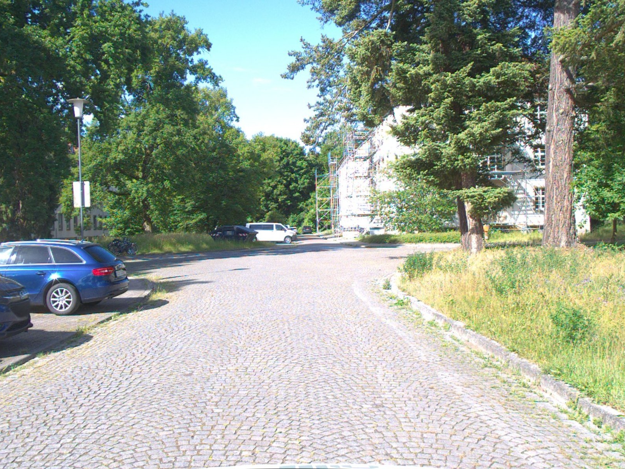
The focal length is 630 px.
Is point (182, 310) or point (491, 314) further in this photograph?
point (182, 310)

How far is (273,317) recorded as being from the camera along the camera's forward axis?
11095mm

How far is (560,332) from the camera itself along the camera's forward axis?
690 cm

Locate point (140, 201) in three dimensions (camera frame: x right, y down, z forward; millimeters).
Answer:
(-17627, -3180, 64049)

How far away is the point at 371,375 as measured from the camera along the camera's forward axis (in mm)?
6850

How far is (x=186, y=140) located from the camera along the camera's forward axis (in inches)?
2423

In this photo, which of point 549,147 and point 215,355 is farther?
point 549,147

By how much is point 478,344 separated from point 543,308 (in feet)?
4.03

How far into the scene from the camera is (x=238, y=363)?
753 cm

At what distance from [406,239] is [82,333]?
37917mm

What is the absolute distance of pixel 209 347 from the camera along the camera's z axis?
28.4 ft

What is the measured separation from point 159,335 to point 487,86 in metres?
13.7

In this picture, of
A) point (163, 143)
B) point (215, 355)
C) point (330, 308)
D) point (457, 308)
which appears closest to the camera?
point (215, 355)

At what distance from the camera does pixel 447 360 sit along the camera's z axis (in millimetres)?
7634

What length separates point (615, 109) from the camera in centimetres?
2048

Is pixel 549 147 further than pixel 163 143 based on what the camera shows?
No

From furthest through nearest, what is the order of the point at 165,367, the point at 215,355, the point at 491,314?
the point at 491,314 > the point at 215,355 > the point at 165,367

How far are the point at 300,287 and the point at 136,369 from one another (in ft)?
31.3

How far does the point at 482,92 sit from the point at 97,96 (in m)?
19.0

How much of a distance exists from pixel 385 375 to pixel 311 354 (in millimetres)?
1355

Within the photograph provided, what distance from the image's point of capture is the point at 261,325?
1040 cm

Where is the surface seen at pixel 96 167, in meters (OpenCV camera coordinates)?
(-20.92, -6.21, 60.42)

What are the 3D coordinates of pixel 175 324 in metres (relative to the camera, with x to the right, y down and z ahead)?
(-2.43, 1.51, 11.11)
